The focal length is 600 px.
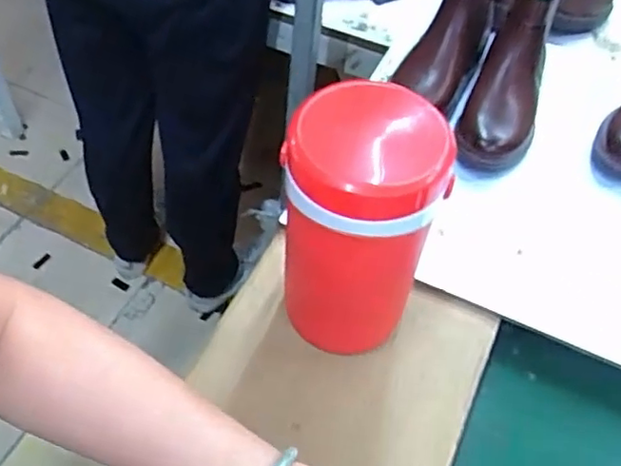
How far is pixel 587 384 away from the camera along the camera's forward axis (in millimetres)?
629

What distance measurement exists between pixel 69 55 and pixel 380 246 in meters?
0.798

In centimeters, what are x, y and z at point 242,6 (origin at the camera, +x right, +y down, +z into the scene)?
(-9.7, -32.0, 84.8)

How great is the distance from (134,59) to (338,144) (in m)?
0.661

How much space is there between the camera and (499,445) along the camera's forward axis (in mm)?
565

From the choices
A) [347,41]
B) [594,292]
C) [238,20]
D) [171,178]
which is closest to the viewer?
[594,292]

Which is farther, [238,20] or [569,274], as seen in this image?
[238,20]

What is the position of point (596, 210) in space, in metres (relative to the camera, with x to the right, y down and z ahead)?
(0.348, -0.027, 0.762)

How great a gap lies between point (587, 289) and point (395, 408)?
1.054 ft

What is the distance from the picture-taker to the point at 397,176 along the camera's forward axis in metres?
0.407

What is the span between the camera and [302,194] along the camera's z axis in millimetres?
435

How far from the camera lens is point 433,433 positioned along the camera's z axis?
1.824 ft

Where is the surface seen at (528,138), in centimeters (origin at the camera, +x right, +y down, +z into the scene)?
(25.6, -11.2, 73.1)

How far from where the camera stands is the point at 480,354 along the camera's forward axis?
587 millimetres

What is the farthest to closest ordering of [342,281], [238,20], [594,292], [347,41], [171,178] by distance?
1. [171,178]
2. [347,41]
3. [238,20]
4. [594,292]
5. [342,281]

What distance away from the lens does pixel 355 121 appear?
438 millimetres

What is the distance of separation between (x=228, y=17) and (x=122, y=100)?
1.067ft

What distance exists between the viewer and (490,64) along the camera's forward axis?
30.41 inches

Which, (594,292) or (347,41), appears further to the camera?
(347,41)

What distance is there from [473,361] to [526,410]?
0.078 metres

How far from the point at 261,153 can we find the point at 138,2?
838 mm

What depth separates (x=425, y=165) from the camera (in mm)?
418

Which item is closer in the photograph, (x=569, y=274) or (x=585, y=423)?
(x=585, y=423)
